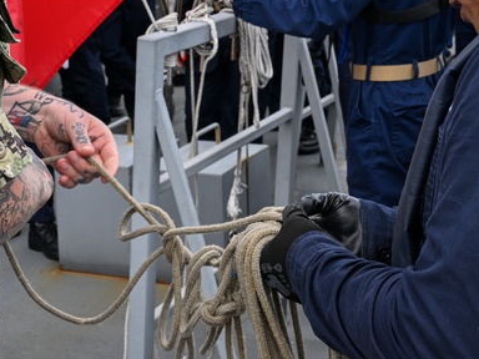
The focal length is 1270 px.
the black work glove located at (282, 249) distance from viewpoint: 1.44 m.
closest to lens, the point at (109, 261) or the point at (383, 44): The point at (383, 44).
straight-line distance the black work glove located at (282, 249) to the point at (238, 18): 1.40 m.
